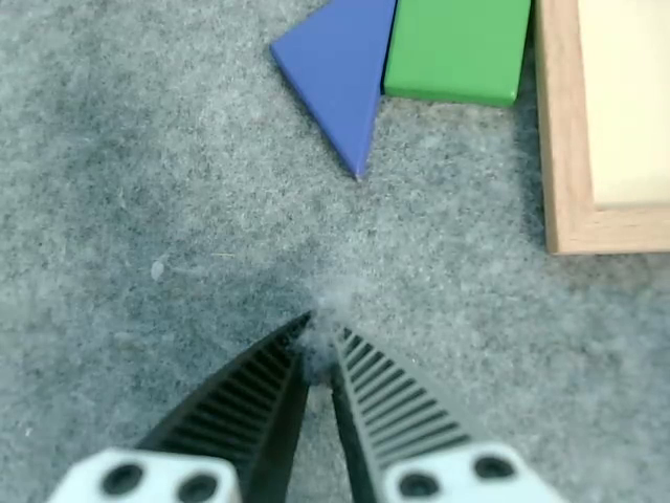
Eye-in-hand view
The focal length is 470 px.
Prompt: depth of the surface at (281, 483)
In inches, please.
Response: I'd say 3.9 in.

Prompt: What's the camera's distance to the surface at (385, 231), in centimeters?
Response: Around 13.5 cm.

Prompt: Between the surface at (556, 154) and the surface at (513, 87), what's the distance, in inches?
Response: 0.8 in or so.

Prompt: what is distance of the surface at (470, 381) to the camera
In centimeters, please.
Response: That's 12.5 cm.

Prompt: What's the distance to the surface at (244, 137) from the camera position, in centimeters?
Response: Roughly 14.5 cm from the viewpoint.

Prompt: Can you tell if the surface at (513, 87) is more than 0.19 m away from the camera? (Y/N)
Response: N.

